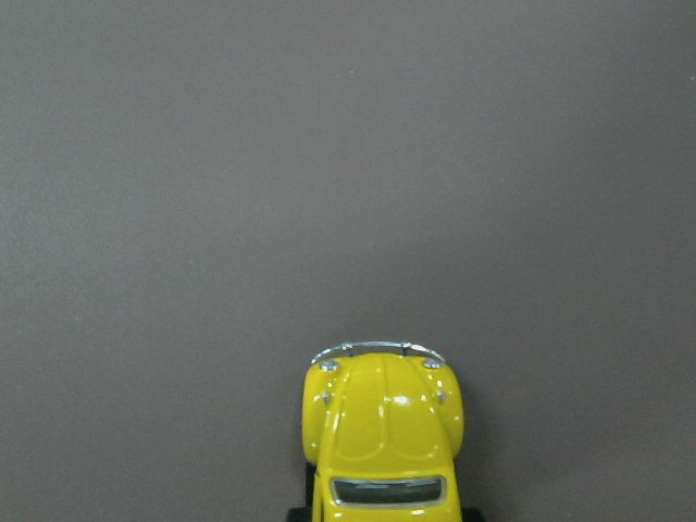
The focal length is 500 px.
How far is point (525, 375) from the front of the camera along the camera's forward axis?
0.568ft

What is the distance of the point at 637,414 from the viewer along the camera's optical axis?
0.170 m

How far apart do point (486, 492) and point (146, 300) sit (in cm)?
13.2

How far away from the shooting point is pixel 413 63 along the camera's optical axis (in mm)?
214

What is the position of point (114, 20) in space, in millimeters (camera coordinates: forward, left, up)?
(217, 101, 105)

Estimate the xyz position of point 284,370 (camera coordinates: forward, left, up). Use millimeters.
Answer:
(172, 22, -37)

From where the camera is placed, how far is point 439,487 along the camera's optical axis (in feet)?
0.394

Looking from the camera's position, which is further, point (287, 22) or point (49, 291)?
point (287, 22)

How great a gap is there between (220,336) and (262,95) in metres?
0.100

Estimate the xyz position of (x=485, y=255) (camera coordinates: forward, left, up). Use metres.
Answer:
(0.187, -0.051, 0.003)

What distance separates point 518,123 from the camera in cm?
20.6

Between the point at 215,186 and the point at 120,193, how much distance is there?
36 millimetres

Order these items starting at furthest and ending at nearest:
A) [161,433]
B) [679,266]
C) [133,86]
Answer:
[133,86] > [679,266] > [161,433]

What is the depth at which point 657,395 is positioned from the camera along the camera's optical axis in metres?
0.172

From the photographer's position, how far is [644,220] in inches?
7.58

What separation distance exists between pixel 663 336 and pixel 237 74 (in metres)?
0.192

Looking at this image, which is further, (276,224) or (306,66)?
(306,66)

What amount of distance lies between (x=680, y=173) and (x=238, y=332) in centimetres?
18.2

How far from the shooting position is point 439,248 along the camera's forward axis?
187mm

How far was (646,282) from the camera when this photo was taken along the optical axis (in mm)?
185

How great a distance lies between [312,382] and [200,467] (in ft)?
0.181

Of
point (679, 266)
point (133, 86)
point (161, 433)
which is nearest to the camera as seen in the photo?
point (161, 433)

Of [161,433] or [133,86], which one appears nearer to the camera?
[161,433]
